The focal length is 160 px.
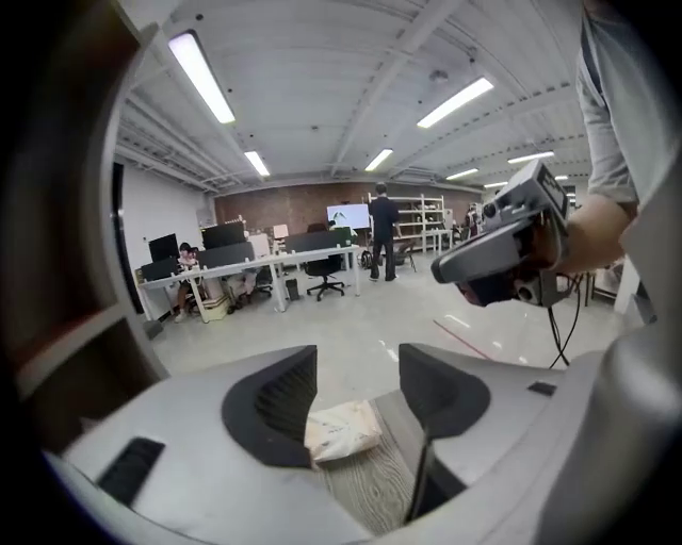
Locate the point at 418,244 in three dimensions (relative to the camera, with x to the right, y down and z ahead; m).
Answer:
(2.097, -0.735, 4.718)

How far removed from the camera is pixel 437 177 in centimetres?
432.6

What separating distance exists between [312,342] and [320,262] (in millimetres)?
1119

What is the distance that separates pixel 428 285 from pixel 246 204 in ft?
15.521

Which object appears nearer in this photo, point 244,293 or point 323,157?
point 244,293

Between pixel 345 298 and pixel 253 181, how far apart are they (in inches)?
157.44

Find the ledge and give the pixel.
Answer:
(371, 492)

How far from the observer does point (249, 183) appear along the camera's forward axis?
11.856ft

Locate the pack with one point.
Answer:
(341, 430)

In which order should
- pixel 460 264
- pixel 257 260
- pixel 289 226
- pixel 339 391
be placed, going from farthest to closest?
pixel 289 226, pixel 257 260, pixel 339 391, pixel 460 264

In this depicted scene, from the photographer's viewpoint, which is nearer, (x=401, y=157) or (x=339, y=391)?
(x=339, y=391)

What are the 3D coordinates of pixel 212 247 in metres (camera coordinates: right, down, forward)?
(-1.773, -0.264, 1.678)

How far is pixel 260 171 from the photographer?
2.772 meters

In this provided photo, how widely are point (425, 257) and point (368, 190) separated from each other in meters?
2.514

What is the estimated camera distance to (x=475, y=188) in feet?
15.024

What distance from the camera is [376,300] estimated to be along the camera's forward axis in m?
2.137

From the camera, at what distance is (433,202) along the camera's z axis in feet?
15.194

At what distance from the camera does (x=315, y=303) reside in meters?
2.181

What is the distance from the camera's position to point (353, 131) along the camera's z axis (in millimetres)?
2137
